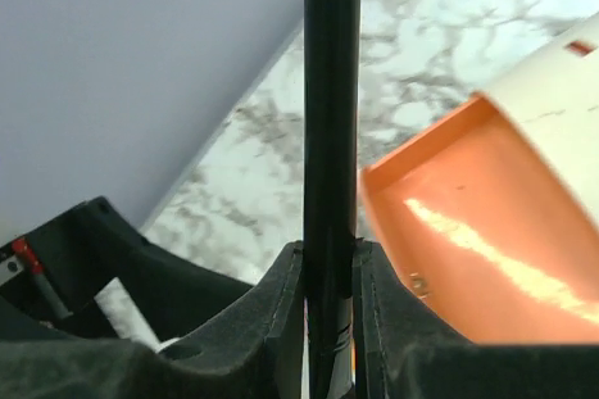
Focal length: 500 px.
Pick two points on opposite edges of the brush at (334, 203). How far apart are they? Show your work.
True span ≈ 1.2 cm
Endpoints: (303, 203), (354, 203)
Apparent span = 354 - 303 = 51 px
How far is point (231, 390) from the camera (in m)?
0.04
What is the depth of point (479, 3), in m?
0.64
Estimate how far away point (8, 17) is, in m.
0.55
